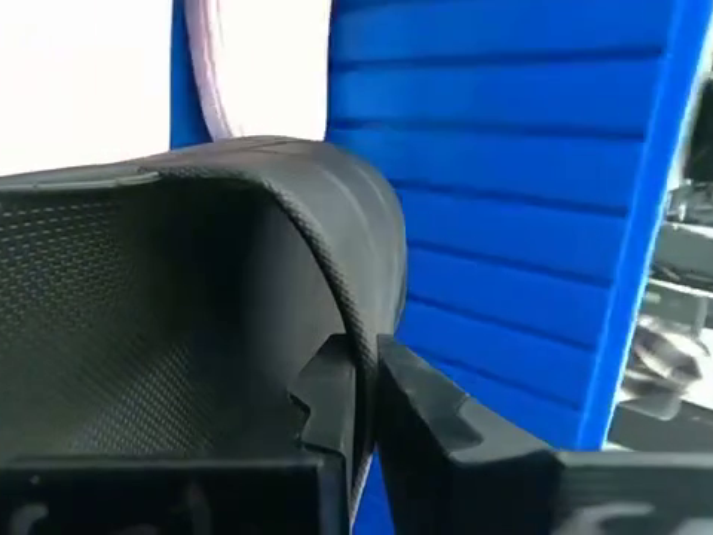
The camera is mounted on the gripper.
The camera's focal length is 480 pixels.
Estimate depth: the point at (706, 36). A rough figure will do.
About 20cm.
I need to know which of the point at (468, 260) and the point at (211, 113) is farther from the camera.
The point at (468, 260).
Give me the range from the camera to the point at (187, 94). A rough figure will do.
About 23cm.
